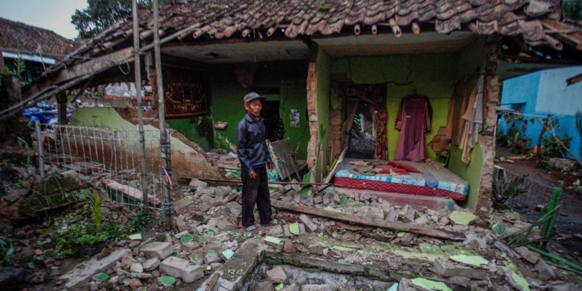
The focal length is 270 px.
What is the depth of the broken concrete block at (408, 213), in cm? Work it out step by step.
Edges: (408, 204), (408, 222)
True span ≈ 34.2 cm
Apparent span = 222 - 204 = 18 px
Distance = focal length × true span / apparent span = 270 × 34.2 / 18 = 513.0 cm
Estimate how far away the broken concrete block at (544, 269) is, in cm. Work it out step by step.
Edges: (537, 262), (555, 278)
True span ≈ 32.3 cm
Apparent span = √((555 - 537)² + (278 - 262)²) = 24 px
Distance = focal length × true span / apparent span = 270 × 32.3 / 24 = 363.4 cm
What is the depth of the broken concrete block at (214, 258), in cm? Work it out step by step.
Edges: (203, 259), (222, 259)
True span ≈ 25.5 cm
Apparent span = 222 - 203 = 19 px
Distance = focal length × true span / apparent span = 270 × 25.5 / 19 = 362.4 cm
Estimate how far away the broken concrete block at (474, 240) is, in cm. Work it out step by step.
Edges: (464, 240), (487, 247)
True span ≈ 37.2 cm
Apparent span = √((487 - 464)² + (247 - 240)²) = 24 px
Distance = focal length × true span / apparent span = 270 × 37.2 / 24 = 418.5 cm
